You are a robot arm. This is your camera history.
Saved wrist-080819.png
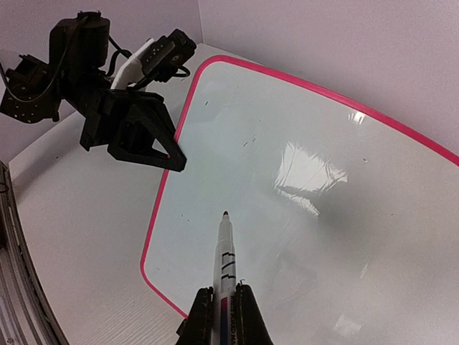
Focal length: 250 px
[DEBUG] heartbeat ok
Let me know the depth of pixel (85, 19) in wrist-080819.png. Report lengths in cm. 21.2
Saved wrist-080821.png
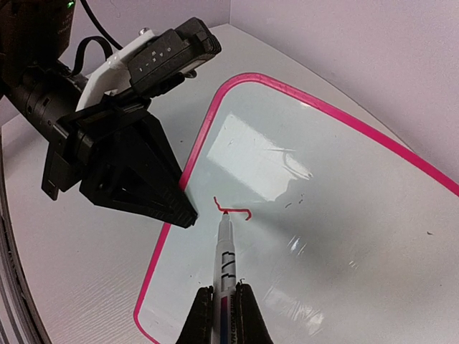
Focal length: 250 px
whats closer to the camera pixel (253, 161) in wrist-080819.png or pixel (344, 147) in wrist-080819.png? pixel (344, 147) in wrist-080819.png
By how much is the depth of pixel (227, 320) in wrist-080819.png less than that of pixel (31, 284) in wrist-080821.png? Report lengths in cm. 18.4
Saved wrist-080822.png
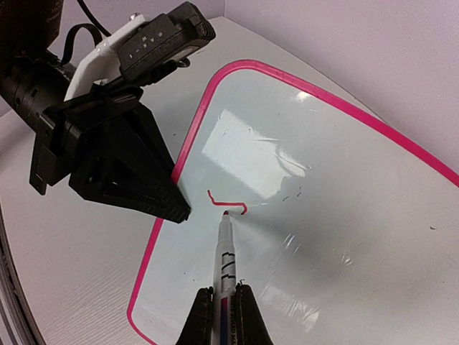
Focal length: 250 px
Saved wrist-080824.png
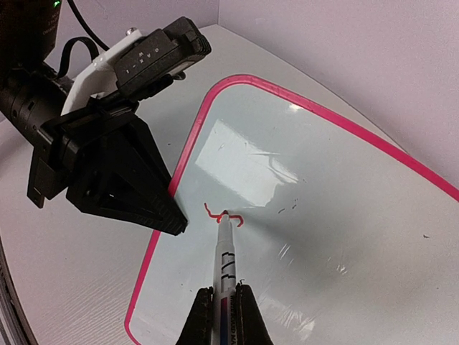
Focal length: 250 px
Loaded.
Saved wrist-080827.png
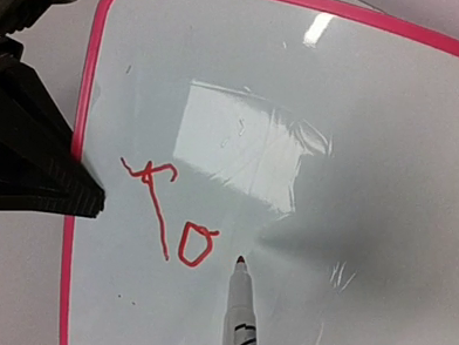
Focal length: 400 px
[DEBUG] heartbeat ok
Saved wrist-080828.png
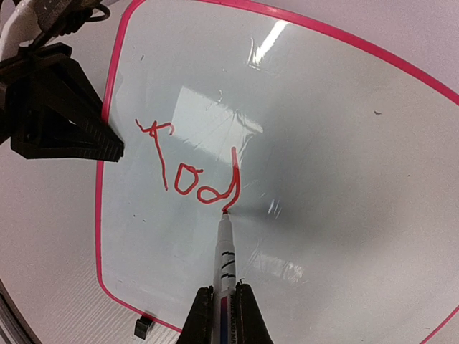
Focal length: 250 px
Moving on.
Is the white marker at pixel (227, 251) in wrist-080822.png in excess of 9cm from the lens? yes
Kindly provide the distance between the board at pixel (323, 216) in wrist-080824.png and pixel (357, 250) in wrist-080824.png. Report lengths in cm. 3.5
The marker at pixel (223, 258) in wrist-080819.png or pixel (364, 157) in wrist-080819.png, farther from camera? pixel (364, 157) in wrist-080819.png
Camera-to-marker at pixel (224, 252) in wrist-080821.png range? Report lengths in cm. 11.8
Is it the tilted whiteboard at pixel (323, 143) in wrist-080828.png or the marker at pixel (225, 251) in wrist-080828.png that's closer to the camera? marker
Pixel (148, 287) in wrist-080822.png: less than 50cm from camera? yes
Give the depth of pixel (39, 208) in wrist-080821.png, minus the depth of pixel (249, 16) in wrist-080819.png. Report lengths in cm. -27.0
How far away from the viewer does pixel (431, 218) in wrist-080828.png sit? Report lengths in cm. 13.3
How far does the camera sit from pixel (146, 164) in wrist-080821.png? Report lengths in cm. 15.9
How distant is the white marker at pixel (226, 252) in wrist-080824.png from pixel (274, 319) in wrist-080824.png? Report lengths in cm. 9.6
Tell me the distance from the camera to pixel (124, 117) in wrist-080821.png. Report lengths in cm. 16.2
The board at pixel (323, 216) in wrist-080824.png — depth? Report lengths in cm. 14.8
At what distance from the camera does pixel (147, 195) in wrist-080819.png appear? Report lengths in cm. 40.5
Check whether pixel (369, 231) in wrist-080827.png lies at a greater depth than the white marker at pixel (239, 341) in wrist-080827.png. yes
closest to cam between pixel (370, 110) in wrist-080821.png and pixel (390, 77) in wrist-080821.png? pixel (390, 77) in wrist-080821.png
